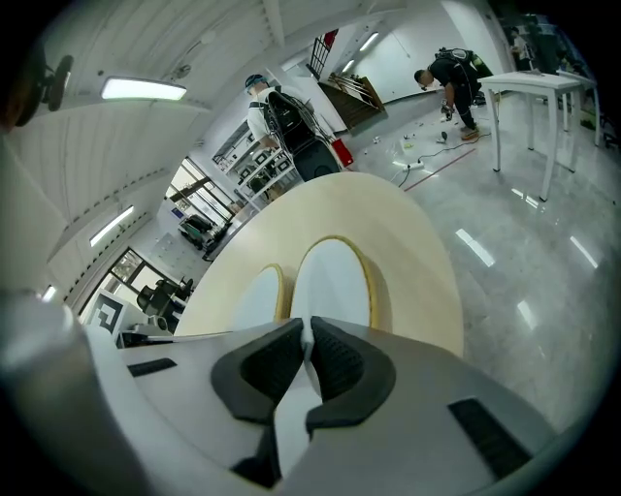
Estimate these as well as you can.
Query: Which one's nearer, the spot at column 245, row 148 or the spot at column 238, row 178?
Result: spot at column 245, row 148
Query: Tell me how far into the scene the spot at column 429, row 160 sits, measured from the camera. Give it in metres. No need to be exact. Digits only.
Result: 1.3
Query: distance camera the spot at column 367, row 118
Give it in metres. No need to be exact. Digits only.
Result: 3.9
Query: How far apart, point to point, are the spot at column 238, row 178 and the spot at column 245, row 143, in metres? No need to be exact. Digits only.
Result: 0.8
